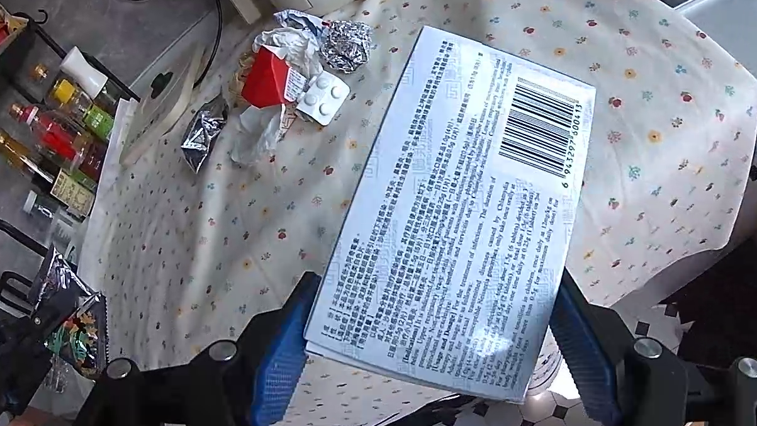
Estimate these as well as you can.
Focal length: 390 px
Operator: Can I get the width of the medicine box? Reply in plain English.
Robot: Roughly 0.062 metres.
Operator: Which object lies further away from the lens, the floral cloth or the medicine box? Reply in plain English.
Robot: The more distant is the floral cloth.
